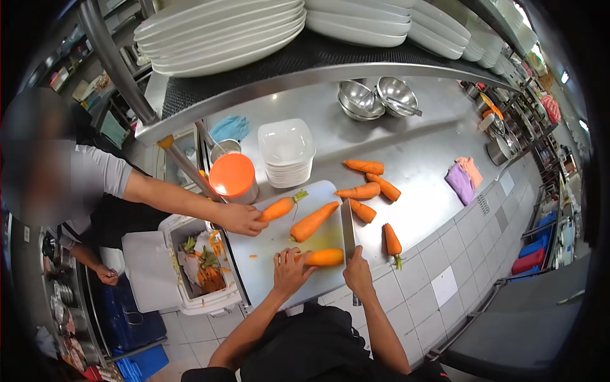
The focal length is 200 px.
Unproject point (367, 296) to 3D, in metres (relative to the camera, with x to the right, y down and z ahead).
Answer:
(0.165, 0.240, 0.414)

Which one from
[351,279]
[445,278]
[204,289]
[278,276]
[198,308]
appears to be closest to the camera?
[351,279]

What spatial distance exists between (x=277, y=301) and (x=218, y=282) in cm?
55.7

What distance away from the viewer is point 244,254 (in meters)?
0.586

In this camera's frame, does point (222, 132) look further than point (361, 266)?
Yes

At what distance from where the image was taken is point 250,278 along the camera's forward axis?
22.09 inches

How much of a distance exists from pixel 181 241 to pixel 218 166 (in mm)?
652

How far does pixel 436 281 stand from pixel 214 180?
180.0 centimetres

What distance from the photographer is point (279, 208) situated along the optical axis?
605mm

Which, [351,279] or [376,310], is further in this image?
[351,279]

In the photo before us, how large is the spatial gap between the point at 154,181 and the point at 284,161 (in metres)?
0.360

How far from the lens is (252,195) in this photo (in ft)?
2.136

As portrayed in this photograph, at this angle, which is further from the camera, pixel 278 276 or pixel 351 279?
pixel 278 276

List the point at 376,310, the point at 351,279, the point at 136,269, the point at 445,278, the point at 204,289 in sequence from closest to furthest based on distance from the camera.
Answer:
the point at 376,310 → the point at 351,279 → the point at 136,269 → the point at 204,289 → the point at 445,278

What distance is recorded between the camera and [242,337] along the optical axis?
1.134 feet

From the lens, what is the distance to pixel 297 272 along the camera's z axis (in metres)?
0.510

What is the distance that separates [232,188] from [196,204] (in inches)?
5.09

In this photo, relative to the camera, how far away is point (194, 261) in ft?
2.871

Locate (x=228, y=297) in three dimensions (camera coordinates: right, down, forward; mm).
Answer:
(-293, 414, 702)

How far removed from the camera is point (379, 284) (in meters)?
1.323

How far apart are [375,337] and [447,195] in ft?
2.222

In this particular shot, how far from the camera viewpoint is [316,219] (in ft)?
1.884

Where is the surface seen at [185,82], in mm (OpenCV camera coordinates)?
(-176, -179, 226)
